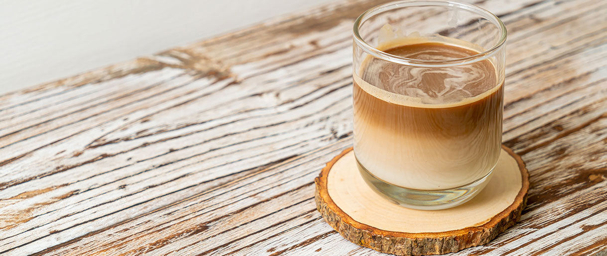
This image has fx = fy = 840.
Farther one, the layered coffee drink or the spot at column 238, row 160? The spot at column 238, row 160 is further.
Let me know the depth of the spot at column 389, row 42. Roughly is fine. 466 mm, roughly.
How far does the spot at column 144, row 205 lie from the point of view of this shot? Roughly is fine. Roughly 491 mm from the viewpoint.
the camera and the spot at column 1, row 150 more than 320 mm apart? Yes
